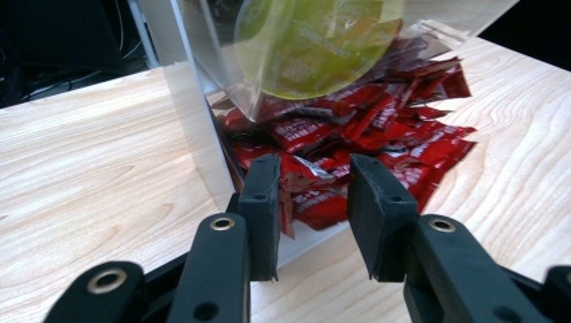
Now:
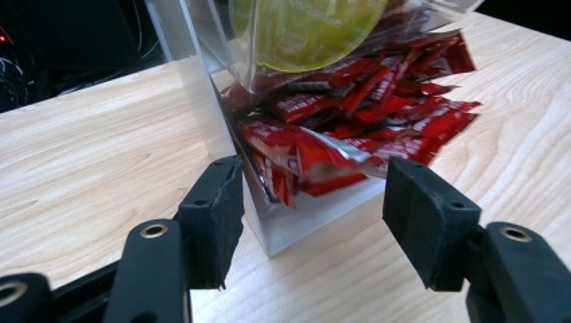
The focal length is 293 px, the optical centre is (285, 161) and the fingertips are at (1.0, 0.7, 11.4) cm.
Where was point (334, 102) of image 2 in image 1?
[336, 131]
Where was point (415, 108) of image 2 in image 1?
[413, 134]
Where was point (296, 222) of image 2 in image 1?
[287, 243]
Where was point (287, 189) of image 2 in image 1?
[285, 217]
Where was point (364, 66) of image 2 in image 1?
[368, 95]
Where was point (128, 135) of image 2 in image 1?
[110, 145]
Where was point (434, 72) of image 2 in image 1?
[430, 96]
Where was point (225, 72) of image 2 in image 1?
[221, 93]
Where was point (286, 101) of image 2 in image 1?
[285, 127]
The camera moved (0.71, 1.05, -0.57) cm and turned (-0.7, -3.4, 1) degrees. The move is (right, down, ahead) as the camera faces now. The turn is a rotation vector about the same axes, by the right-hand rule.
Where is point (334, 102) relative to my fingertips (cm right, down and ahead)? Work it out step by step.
Same point in image 1: (336, 131)
Lens distortion: small
Corrected for the turn = (336, 131) rotated by (0.7, 3.4, -1) degrees = (354, 126)
Disparity in y = 126 - 102 = 24 px
Pixels from centre = 126 - 161 = -35 px
Depth = (focal length * move down - pixels from centre * move ahead) / disparity = (293 * 1.05 - (-35) * (-0.57)) / 24 = (307.65 - 19.95) / 24 = 287.7 / 24 = 12.0 cm
Right of the camera = (x - centre x) * depth / focal length = (334 - 285) * 12.0 / 293 = 2.0 cm
Down from the camera = (y - centre y) * depth / focal length = (102 - 161) * 12.0 / 293 = -2.4 cm
Offset = (right, down, depth) - fingertips = (2.0, -2.4, 12.0) - (1.0, 0.7, 11.4) = (1.0, -3.1, 0.6) cm
Would closing now pinch that exact spot? no
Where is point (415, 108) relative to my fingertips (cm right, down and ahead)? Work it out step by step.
Same point in image 1: (413, 134)
Lens distortion: small
Corrected for the turn = (413, 134) rotated by (0.7, 3.4, -1) degrees = (434, 127)
Disparity in x = 434 - 415 = 19 px
Pixels from centre = 434 - 285 = 149 px
Depth = (focal length * move right - pixels from centre * move ahead) / disparity = (293 * 0.71 - 149 * (-0.57)) / 19 = (208.03 - (-84.93)) / 19 = 292.96 / 19 = 15.4 cm
Right of the camera = (x - centre x) * depth / focal length = (415 - 285) * 15.4 / 293 = 6.8 cm
Down from the camera = (y - centre y) * depth / focal length = (108 - 161) * 15.4 / 293 = -2.8 cm
Offset = (right, down, depth) - fingertips = (6.8, -2.8, 15.4) - (1.0, 0.7, 11.4) = (5.8, -3.5, 4.0) cm
Would closing now pinch that exact spot? no
